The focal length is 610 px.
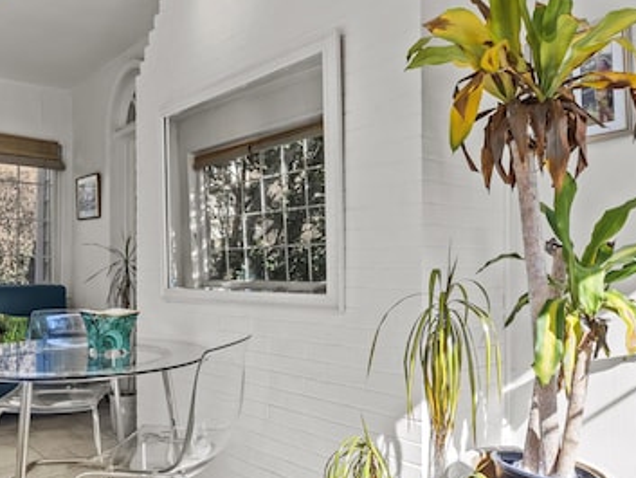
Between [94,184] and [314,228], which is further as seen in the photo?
[94,184]

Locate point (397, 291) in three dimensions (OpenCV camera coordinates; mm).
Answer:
(245, 167, 1919)

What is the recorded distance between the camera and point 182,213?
2866mm

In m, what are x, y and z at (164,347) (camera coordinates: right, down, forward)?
(-0.65, 0.46, 2.49)

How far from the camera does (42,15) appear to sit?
12.7ft

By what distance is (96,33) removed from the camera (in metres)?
4.18

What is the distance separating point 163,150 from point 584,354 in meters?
2.11

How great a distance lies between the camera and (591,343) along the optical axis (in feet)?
5.29

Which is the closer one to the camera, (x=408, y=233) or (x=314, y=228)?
(x=408, y=233)

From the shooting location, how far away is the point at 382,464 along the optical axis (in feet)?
5.23

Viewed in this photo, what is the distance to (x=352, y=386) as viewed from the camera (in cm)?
203

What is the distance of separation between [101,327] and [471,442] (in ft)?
4.37

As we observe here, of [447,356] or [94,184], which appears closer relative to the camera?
[447,356]

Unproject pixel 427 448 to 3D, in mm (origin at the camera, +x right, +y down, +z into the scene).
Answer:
(330, 636, 1826)

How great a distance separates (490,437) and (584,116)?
1.12 metres

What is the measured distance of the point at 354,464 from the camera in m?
1.65

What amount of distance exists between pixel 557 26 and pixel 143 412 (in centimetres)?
251

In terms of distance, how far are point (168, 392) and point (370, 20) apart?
1584 mm

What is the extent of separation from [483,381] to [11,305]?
391 centimetres

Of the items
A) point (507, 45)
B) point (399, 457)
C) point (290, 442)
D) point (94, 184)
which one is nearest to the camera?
point (507, 45)

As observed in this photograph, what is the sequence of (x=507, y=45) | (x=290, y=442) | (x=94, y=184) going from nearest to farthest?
(x=507, y=45), (x=290, y=442), (x=94, y=184)

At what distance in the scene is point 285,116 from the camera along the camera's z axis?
2.38 m

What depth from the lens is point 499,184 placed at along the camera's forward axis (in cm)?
220
